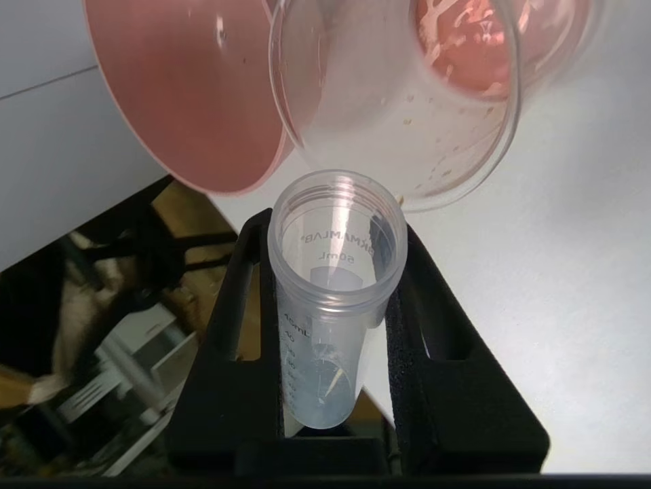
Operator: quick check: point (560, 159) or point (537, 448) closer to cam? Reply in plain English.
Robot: The nearer one is point (537, 448).
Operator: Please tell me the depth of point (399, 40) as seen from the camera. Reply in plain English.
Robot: Its depth is about 227 millimeters.
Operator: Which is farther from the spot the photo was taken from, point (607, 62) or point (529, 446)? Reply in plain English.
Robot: Point (607, 62) is deeper.
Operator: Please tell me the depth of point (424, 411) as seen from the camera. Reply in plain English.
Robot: Looks like 72 millimeters.
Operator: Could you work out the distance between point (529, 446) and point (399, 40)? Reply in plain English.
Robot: 210 millimeters
